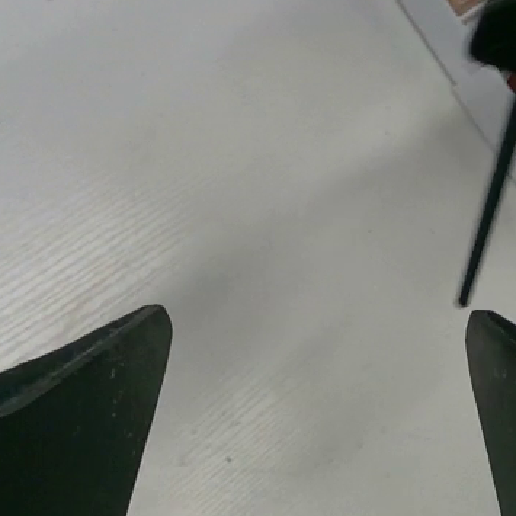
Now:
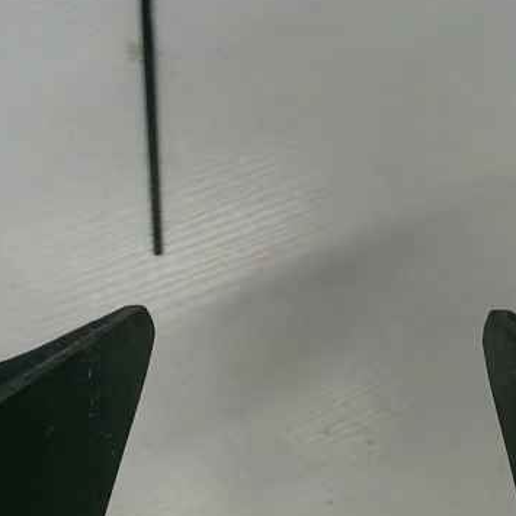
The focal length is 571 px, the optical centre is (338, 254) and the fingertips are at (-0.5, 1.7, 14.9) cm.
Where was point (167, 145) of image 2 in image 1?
out of view
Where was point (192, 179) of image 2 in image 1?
out of view
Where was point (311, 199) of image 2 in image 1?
[108, 240]
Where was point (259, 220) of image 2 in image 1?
[56, 273]
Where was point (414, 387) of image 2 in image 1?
[258, 393]
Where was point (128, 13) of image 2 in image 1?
out of view
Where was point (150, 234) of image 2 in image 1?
out of view
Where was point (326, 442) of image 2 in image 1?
[183, 474]
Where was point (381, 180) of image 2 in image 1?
[175, 205]
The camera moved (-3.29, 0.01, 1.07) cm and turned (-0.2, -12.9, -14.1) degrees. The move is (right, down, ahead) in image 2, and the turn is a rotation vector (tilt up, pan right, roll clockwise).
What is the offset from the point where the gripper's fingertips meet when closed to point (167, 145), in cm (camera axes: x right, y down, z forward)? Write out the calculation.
Match in image 1: out of view, so can't triangulate
Estimated depth ≈ 30.1 cm
Right of the camera = (x - centre x) × depth / focal length = (167 - 338) × 30.1 / 571 = -9.0 cm
Down from the camera = (y - centre y) × depth / focal length = (145 - 254) × 30.1 / 571 = -5.7 cm
From the fingertips = (right, down, depth) - fingertips = (-9.0, -5.7, 30.1) - (-0.5, 1.7, 14.9) = (-8.5, -7.4, 15.2) cm
If I closed now, would that point be between the fingertips? no
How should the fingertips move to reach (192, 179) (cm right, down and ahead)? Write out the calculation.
Match in image 1: out of view, so can't triangulate
Estimated depth ≈ 30.2 cm
Right of the camera = (x - centre x) × depth / focal length = (192 - 338) × 30.2 / 571 = -7.7 cm
Down from the camera = (y - centre y) × depth / focal length = (179 - 254) × 30.2 / 571 = -4.0 cm
From the fingertips = (right, down, depth) - fingertips = (-7.7, -4.0, 30.2) - (-0.5, 1.7, 14.9) = (-7.2, -5.7, 15.3) cm
If I closed now, would that point be between the fingertips? no
